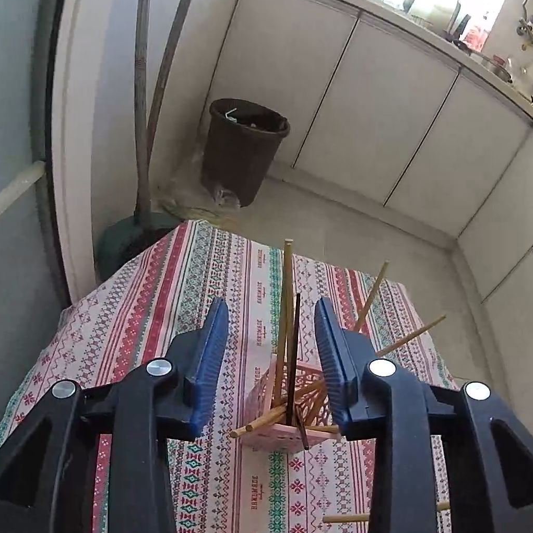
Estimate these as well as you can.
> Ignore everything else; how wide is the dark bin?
8.3 inches
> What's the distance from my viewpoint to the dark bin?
35.9 inches
